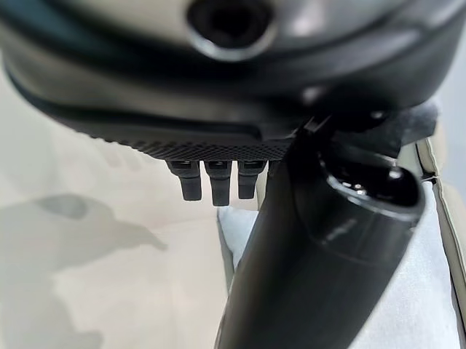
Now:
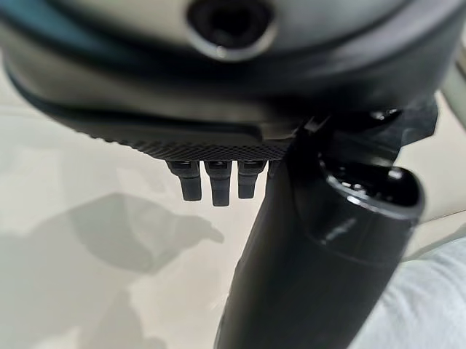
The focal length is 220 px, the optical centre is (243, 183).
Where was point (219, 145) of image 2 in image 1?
on the gripper
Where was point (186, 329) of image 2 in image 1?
[140, 234]
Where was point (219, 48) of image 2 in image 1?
moved
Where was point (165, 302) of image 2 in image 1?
[124, 213]
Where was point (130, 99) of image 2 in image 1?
on the gripper
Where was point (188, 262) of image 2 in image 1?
[144, 187]
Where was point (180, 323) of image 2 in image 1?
[136, 229]
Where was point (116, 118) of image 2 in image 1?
on the gripper
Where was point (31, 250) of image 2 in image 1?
[15, 155]
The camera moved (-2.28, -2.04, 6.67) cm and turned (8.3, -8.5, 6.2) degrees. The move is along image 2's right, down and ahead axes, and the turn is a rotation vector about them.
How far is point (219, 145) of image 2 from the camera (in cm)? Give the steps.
Same point in image 1: it moves with the camera, so can't triangulate
Estimated depth: about 7.7 cm
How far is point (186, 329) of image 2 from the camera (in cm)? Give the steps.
Same point in image 1: (140, 234)
Lens distortion: small
Without the rotation = (140, 234) rotated by (-8.3, 8.5, -6.2) degrees = (181, 274)
Parallax in y = 274 - 329 = -55 px
Pixels from centre = 274 - 183 = 91 px
Depth = (focal length * move down - pixels from centre * move ahead) / parallax = (220 * (-2.04) - 91 * 6.67) / (-55) = (-448.8 - 606.97) / (-55) = -1055.77 / (-55) = 19.2 cm
